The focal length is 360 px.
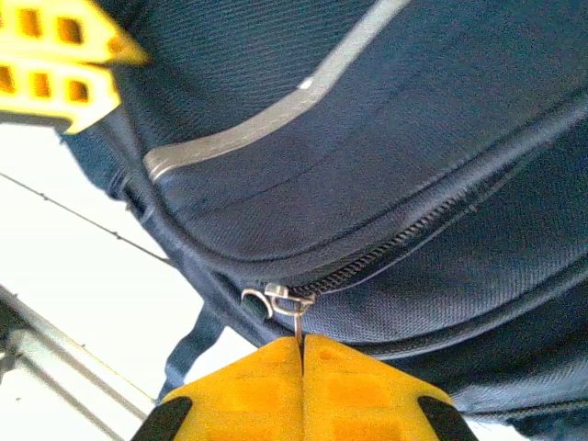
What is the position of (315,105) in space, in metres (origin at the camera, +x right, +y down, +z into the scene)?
(0.008, -0.043, 0.130)

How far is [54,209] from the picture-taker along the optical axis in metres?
0.319

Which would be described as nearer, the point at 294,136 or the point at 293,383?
the point at 293,383

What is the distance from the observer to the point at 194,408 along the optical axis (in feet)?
0.197

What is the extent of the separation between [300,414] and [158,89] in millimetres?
139

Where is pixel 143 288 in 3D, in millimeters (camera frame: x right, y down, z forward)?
(-114, 49, 274)

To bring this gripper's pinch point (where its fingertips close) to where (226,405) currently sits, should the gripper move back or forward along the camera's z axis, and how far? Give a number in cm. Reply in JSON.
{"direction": "back", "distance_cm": 3.1}

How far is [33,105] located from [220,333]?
169 millimetres

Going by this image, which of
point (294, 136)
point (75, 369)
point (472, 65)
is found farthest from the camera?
point (75, 369)

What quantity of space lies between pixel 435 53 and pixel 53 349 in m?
0.362

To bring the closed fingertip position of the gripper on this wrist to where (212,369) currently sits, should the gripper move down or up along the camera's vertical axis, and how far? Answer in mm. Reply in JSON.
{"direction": "down", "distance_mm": 65}

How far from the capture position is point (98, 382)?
291 mm

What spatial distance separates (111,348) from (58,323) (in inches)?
2.63

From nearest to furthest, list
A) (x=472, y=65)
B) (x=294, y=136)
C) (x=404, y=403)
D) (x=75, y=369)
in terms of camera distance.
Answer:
1. (x=404, y=403)
2. (x=472, y=65)
3. (x=294, y=136)
4. (x=75, y=369)

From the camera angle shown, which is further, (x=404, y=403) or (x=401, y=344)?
(x=401, y=344)

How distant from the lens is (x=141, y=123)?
0.484ft

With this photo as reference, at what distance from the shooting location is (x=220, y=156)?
14.1 centimetres

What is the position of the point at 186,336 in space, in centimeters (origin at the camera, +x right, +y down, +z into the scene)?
(-7.5, 7.9, 25.6)

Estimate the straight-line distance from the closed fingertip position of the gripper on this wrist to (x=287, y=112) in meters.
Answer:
0.086

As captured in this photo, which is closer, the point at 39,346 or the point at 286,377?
the point at 286,377

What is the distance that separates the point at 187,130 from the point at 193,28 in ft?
0.137

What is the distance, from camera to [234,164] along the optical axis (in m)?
0.139

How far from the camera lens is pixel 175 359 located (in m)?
0.258

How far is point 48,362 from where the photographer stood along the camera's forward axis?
316 millimetres

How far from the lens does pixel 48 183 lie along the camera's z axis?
0.324 m

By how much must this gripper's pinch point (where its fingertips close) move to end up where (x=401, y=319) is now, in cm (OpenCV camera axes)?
(3.6, -0.1, 3.5)

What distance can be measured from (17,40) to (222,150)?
77mm
